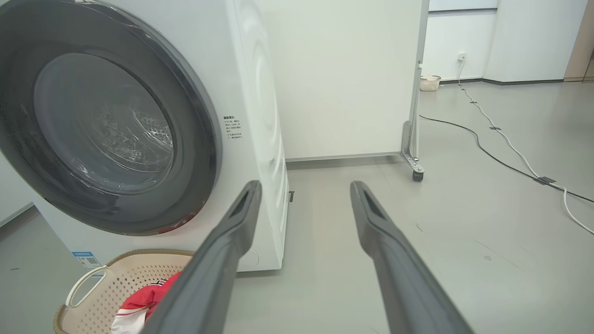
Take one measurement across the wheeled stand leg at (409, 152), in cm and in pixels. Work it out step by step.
Real size: about 26.7 cm
Endpoints: (403, 126), (417, 181)
Size in pixels = sqrt((417 - 403)^2 + (181 - 126)^2) = 57 px
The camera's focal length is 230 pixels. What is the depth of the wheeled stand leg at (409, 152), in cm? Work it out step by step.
Depth = focal length * real size / size in pixels = 230 * 26.7 / 57 = 107.7 cm
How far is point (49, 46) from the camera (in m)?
0.353
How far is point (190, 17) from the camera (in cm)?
35.0
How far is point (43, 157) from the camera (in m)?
0.476
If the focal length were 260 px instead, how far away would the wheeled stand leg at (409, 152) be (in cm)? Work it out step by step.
Depth = focal length * real size / size in pixels = 260 * 26.7 / 57 = 121.8 cm
